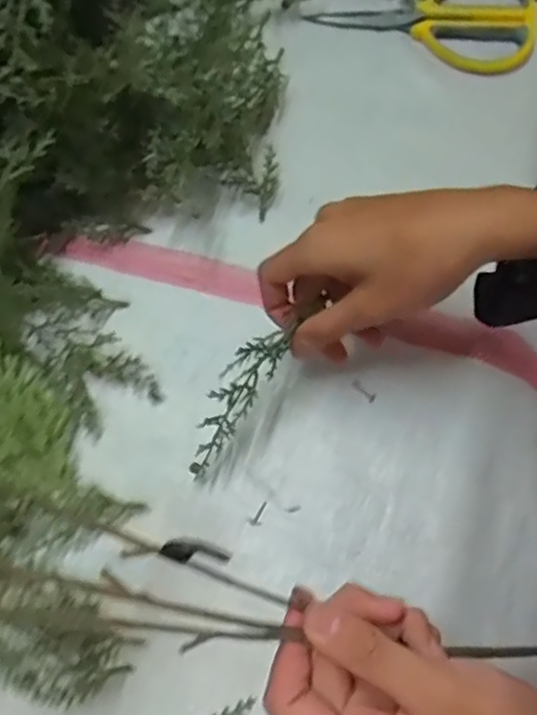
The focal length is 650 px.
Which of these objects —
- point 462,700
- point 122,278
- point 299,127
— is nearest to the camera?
point 462,700

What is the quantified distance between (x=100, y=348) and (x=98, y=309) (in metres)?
0.040

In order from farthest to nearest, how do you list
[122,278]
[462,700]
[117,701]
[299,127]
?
[299,127], [122,278], [117,701], [462,700]

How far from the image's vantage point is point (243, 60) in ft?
1.610

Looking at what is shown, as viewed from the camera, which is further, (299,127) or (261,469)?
(299,127)

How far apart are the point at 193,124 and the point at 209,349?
15.8cm

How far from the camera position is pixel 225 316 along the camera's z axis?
453mm

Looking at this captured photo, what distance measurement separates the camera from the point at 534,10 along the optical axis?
53.2 centimetres

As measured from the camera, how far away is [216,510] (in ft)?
1.399

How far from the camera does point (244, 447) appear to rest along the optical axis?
0.439 m

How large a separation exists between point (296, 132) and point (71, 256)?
0.237 meters

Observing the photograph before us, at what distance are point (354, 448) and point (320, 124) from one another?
0.316 meters

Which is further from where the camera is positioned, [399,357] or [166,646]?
[399,357]

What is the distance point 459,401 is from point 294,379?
0.372 ft

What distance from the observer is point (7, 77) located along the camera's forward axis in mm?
426

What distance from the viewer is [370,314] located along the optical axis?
35.3 cm

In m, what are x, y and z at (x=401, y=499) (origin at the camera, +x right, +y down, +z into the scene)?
(0.085, 0.091, 0.414)

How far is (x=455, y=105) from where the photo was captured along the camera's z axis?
54.2cm

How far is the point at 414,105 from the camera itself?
0.554m

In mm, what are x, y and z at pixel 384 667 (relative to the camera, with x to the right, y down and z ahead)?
(47, 127, 265)

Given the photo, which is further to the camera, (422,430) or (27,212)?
(27,212)

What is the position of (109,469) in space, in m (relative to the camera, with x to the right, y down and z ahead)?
(-0.106, 0.075, 0.440)

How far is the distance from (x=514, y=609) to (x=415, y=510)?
3.74 inches
